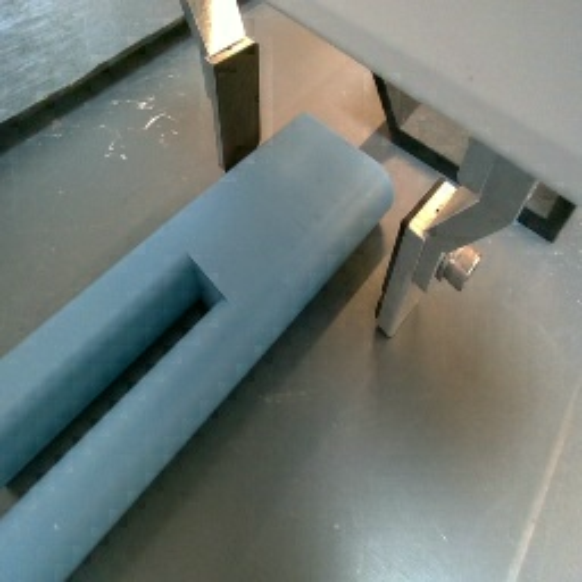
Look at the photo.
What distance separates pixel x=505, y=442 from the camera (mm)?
In this image, the depth of pixel x=505, y=442 is roughly 110 millimetres.
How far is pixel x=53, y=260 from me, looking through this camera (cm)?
The z-distance from the camera to pixel x=53, y=260 is 14.9 centimetres.
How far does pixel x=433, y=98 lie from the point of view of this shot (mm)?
From the viewpoint of this photo, pixel x=433, y=98 is 62 millimetres away.
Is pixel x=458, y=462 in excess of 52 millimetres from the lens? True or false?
True.
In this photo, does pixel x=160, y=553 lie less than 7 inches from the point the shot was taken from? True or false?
True.
